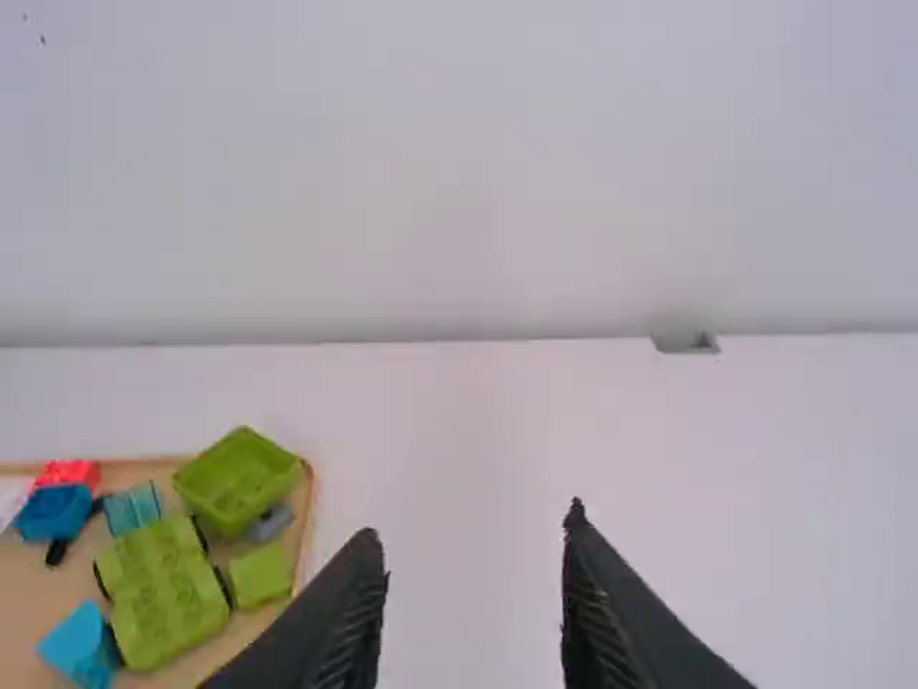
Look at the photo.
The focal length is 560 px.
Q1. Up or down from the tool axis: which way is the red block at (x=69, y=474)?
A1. Down.

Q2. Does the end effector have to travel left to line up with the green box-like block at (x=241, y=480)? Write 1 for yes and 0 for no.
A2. 1

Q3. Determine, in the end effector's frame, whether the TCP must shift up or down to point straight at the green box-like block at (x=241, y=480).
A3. Down.

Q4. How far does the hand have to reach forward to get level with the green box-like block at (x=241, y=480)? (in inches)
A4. About 9.7 inches.

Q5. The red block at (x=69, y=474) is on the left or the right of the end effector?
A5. Left.

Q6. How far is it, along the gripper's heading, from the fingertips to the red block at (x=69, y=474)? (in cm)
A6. About 25.6 centimeters.

